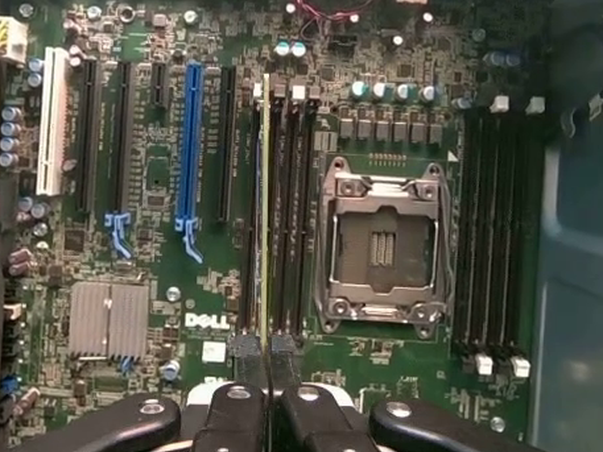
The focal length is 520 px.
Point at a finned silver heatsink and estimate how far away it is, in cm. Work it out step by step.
Pixel: (108, 320)
Edge pixels: (68, 317), (146, 322)
Size in pixels = sqrt((146 - 68)^2 + (322 - 317)^2) = 78 px
Physical size: about 4.5 cm
Distance = focal length * physical size / size in pixels = 520 * 4.5 / 78 = 30.0 cm
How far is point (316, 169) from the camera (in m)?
0.308
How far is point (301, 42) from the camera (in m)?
0.308
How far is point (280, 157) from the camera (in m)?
0.307
